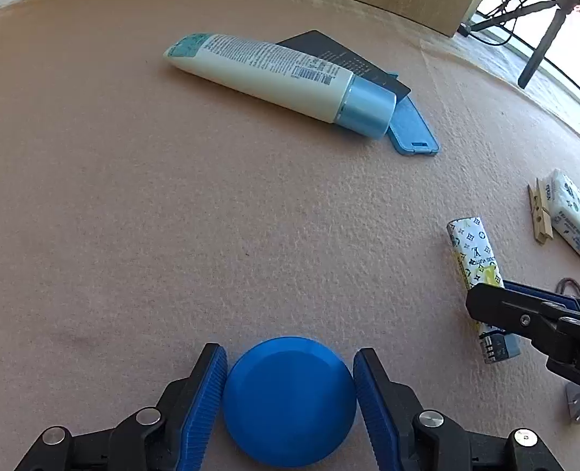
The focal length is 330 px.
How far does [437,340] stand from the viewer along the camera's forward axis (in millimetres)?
146

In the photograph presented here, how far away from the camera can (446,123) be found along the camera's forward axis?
22.9 cm

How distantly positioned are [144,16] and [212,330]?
0.258 m

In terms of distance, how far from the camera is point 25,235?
120 millimetres

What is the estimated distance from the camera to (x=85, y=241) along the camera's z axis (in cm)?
12.7

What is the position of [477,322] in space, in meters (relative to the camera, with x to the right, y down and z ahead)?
(0.098, 0.044, 0.151)

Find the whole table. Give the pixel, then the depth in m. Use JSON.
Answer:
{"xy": [71, 221], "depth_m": 0.129}

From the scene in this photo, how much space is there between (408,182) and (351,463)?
15.2 cm

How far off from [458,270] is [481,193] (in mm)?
72

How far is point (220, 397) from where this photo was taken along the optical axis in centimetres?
10.4

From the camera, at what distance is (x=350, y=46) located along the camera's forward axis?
0.248 m

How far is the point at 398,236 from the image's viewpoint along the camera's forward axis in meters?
0.166

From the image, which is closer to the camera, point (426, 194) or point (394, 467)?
point (394, 467)

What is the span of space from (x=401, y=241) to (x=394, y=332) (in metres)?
0.049

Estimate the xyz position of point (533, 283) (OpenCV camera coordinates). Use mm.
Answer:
(167, 29, 182)

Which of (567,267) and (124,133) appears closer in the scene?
(124,133)

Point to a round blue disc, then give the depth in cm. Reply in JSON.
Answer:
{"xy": [289, 402], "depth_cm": 10.2}

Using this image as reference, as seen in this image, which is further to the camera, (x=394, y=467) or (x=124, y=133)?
(x=124, y=133)

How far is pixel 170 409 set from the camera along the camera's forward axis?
77 millimetres
